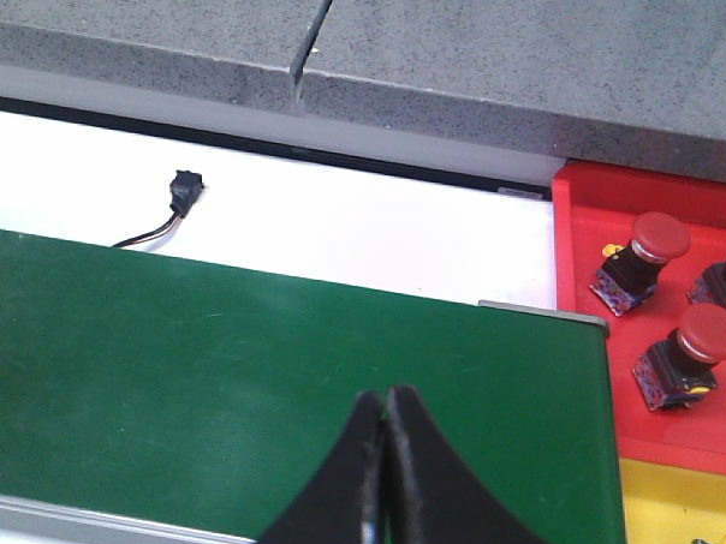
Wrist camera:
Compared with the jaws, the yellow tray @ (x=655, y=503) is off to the right.
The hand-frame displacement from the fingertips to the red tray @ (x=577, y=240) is 15.4 cm right, 7.3 cm down and 36.5 cm forward.
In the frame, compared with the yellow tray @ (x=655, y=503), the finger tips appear higher.
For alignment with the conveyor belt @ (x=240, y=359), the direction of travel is left.
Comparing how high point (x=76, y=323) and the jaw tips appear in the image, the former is higher.
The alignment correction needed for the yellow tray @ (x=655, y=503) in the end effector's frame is 15.9 cm right and 18.2 cm down.
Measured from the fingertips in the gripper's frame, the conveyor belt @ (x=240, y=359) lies 8.0 cm left, 8.4 cm down and 18.5 cm forward.
